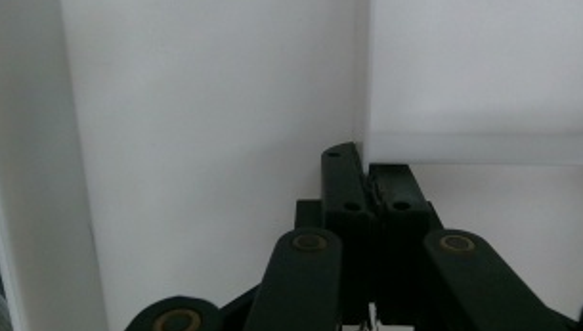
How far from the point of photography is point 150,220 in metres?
0.184

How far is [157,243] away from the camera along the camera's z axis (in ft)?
0.610

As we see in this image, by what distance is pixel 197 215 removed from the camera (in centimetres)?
18.1

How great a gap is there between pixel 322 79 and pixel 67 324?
141 millimetres

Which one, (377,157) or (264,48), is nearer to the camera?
(377,157)

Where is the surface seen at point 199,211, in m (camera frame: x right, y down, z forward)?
(-0.039, 0.019, 0.181)

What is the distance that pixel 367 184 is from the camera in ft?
0.345

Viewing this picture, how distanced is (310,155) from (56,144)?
3.82 inches

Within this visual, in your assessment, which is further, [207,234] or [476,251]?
[207,234]

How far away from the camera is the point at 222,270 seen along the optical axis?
18.6 centimetres

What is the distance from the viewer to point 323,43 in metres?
0.157

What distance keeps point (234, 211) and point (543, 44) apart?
5.48 inches

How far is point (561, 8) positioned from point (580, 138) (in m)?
0.050

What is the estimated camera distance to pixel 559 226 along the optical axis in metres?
0.166

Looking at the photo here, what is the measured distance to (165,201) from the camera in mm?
181

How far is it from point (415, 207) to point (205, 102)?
0.109m

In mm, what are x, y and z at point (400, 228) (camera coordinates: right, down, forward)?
(22, 13, 82)

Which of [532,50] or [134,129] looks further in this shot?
[134,129]

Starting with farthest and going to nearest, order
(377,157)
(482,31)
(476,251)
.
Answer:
1. (482,31)
2. (377,157)
3. (476,251)

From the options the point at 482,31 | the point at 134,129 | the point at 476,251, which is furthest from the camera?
the point at 134,129

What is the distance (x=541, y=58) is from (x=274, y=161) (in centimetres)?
11.2

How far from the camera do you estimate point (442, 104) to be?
15.9cm

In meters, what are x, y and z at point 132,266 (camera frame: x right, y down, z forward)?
(-0.070, 0.045, 0.190)
